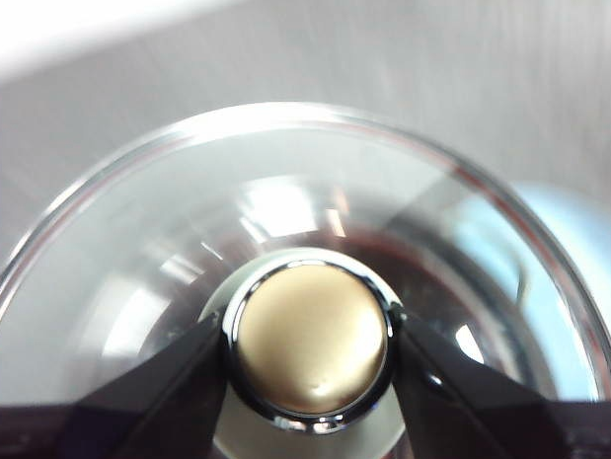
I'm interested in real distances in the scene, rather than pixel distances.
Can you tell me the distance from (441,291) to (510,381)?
9.7cm

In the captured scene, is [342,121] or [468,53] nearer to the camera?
[342,121]

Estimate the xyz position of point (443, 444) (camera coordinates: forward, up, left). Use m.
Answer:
(0.087, -0.042, -0.027)

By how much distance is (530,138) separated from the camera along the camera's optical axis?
52.7 cm

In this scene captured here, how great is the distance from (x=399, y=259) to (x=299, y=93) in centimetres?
43.1

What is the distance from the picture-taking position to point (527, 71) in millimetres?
599

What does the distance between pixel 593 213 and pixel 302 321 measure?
1.521 feet

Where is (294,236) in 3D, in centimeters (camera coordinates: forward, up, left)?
(19.6, -0.3, 0.5)

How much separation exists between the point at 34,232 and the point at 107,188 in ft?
0.143

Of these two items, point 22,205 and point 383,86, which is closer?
point 22,205

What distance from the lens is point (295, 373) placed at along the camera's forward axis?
0.101 metres

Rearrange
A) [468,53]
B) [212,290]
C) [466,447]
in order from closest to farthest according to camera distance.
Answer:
1. [466,447]
2. [212,290]
3. [468,53]

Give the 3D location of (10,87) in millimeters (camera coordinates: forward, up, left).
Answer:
(570, 180, 372)

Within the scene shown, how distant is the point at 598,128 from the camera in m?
0.535

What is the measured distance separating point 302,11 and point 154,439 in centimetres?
70.1

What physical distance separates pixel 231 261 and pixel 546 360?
13.1 centimetres

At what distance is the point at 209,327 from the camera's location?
0.372 feet

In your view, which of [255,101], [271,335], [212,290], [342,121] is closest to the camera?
[271,335]

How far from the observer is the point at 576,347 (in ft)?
0.555

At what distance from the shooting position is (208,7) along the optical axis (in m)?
0.678

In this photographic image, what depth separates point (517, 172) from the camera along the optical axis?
497 millimetres

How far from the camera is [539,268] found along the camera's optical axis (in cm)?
18.0

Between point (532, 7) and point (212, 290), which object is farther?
point (532, 7)
